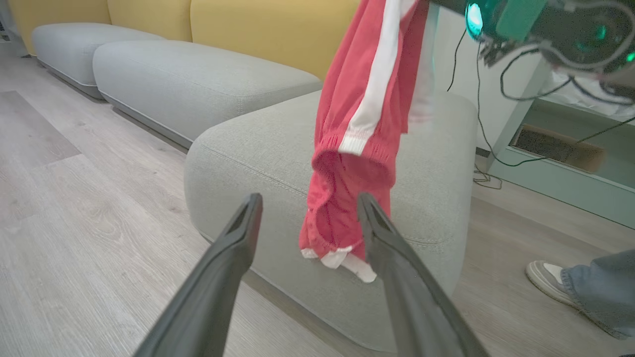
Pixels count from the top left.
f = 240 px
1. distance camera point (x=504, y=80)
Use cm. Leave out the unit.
121.0
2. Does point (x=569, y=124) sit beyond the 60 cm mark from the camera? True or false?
true
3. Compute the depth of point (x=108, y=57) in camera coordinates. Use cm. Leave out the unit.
119.2
